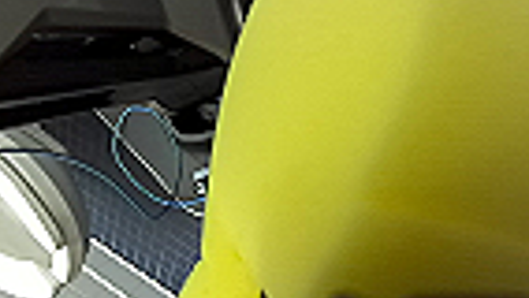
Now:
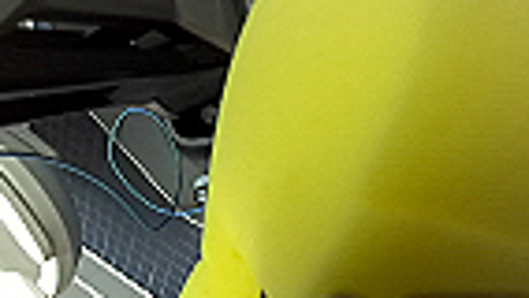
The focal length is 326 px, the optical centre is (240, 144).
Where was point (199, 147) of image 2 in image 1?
[198, 142]
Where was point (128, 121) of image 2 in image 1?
[131, 117]
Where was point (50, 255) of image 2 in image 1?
[61, 244]
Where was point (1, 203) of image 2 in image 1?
[15, 197]
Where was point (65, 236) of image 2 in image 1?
[75, 228]
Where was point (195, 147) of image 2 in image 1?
[194, 142]
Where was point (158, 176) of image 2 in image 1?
[160, 170]
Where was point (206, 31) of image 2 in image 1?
[197, 38]
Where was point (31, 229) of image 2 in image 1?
[42, 219]
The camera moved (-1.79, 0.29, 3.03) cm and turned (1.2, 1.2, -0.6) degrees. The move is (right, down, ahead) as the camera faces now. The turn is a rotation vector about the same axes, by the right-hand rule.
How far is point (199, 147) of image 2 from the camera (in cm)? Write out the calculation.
Same point in image 1: (198, 142)
Lens distortion: small
Corrected for the turn = (198, 142) rotated by (-1.2, -1.2, 0.6) degrees = (191, 148)
Shift in x = 191 − 199 = -8 px, too small to triangulate
Estimated depth ≈ 47.7 cm
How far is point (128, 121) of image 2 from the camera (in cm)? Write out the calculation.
Same point in image 1: (131, 117)
Lens distortion: small
Corrected for the turn = (131, 117) rotated by (-1.2, -1.2, 0.6) degrees = (124, 123)
Shift in x = 124 − 128 = -4 px, too small to triangulate
Estimated depth ≈ 53.5 cm
